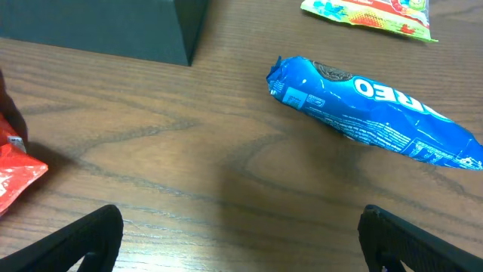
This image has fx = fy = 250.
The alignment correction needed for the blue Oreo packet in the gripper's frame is 10.6 cm to the right and 0.7 cm up.
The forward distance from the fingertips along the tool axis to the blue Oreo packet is 11.0 cm.
